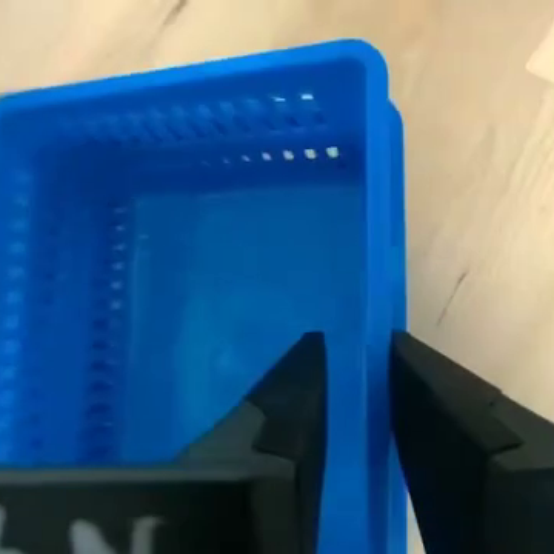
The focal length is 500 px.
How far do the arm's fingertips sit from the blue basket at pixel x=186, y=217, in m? 0.106 metres.
